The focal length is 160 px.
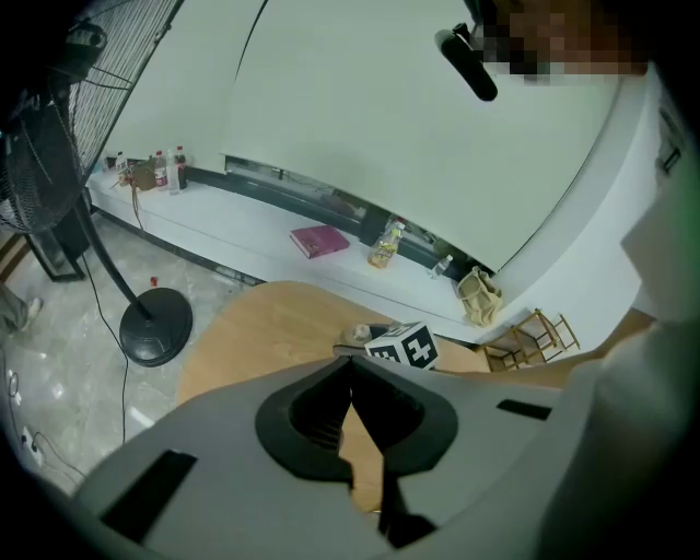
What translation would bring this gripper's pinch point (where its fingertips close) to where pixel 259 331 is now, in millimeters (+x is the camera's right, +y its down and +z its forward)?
(-211, 70, 233)

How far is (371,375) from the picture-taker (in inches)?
3.29

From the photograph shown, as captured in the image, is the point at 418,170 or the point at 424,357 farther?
the point at 418,170

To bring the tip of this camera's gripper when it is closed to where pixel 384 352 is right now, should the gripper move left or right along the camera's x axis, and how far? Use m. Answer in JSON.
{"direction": "right", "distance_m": 0.042}

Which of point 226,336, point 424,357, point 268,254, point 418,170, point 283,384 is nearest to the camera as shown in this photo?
point 283,384

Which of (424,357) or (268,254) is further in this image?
(268,254)

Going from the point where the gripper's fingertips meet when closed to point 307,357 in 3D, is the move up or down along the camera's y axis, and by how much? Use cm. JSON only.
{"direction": "down", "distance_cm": 12.6}

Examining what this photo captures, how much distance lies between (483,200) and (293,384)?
958 millimetres

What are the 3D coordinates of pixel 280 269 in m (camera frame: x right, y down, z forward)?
(-0.319, -0.040, 0.744)

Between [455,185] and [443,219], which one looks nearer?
[455,185]

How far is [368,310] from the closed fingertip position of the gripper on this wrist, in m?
0.40

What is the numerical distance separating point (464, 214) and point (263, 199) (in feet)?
3.47

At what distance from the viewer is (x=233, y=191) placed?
777 millimetres

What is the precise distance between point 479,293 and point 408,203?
663 millimetres

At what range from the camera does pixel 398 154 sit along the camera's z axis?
54.6cm

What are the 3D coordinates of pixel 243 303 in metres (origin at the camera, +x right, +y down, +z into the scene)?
(-0.261, 0.063, 0.368)

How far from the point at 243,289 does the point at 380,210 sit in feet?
2.83

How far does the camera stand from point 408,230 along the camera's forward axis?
100.5 centimetres

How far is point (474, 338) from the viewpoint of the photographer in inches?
42.19

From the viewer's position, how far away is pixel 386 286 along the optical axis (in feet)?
2.50

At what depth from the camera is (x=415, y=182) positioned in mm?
611

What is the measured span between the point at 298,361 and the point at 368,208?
820 millimetres

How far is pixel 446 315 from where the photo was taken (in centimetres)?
88.5

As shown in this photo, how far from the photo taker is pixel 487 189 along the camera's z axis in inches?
22.71

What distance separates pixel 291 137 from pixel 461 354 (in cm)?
108.0

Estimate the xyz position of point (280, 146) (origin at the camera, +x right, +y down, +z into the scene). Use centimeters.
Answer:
(-27.9, -54.3, 54.4)

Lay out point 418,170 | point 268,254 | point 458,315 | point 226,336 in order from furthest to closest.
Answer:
point 458,315
point 268,254
point 418,170
point 226,336
